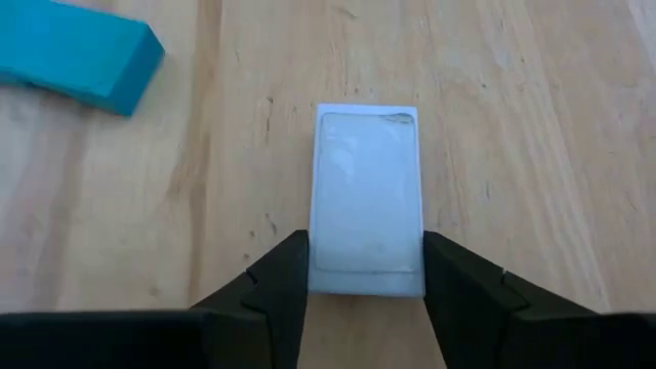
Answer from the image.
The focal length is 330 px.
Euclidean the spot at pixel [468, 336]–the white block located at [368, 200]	0.045m
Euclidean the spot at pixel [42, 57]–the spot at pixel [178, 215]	0.076m
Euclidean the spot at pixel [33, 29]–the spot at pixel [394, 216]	0.147m
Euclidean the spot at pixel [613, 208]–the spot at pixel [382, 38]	0.111m
